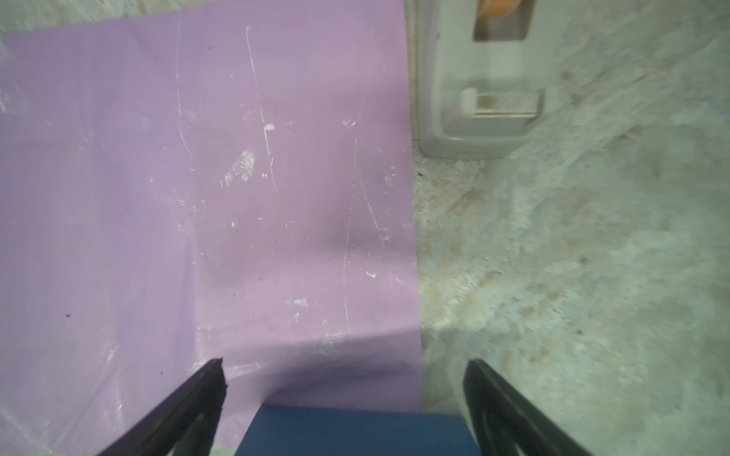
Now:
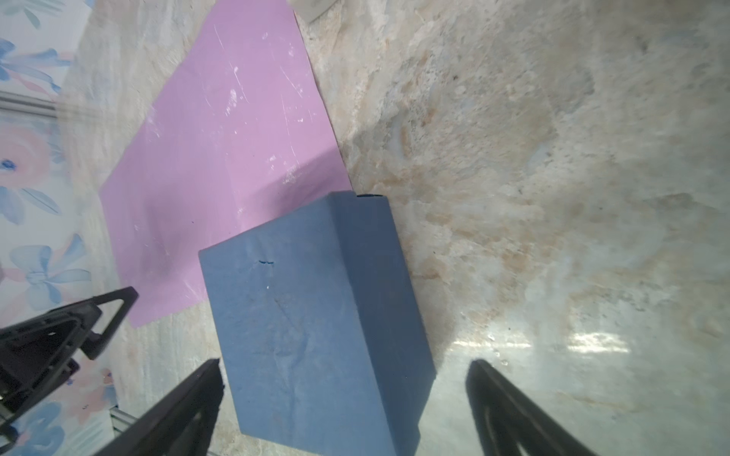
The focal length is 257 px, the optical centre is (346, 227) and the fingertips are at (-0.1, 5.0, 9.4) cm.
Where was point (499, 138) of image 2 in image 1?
[598, 409]
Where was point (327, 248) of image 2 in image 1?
out of view
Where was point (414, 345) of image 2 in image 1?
out of view
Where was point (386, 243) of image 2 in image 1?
out of view
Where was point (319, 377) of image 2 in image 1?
out of view
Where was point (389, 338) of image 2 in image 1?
out of view
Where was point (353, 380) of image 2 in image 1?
out of view
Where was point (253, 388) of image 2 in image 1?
out of view
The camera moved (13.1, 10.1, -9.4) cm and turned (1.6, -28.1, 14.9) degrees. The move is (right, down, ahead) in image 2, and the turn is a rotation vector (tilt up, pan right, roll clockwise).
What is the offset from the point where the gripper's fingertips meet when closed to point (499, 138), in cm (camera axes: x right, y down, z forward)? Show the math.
In image 1: (598, 409)
Lens distortion: small
With the camera's turn undone = (598, 409) rotated by (-1.6, 28.1, -14.9) degrees = (1378, 508)
Parallax in x = 1378 - 499 = 879 px
Pixels from centre = 1378 - 346 = 1032 px
Depth = (focal length * move right - pixels from centre * move ahead) / parallax = (257 * 13.1 - 1032 * (-9.4)) / 879 = (3366.7 - (-9700.8)) / 879 = 13067.5 / 879 = 14.9 cm
Right of the camera ≈ 9.0 cm
Down from the camera ≈ -4.9 cm
Offset = (right, down, depth) - fingertips = (9.0, -4.9, 14.9) - (-0.1, 5.0, 9.4) = (9.1, -9.9, 5.5) cm
Is that point where the fingertips would close? no
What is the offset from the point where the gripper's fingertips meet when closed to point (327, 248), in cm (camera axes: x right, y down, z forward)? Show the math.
In image 1: out of view, so can't triangulate
Depth ≈ 12.9 cm
Right of the camera = (x - centre x) * depth / focal length = (327 - 346) * 12.9 / 257 = -1.0 cm
Down from the camera = (y - centre y) * depth / focal length = (248 - 227) * 12.9 / 257 = 1.1 cm
Offset = (right, down, depth) - fingertips = (-1.0, 1.1, 12.9) - (-0.1, 5.0, 9.4) = (-0.9, -3.9, 3.5) cm
Is that point where the fingertips would close? no
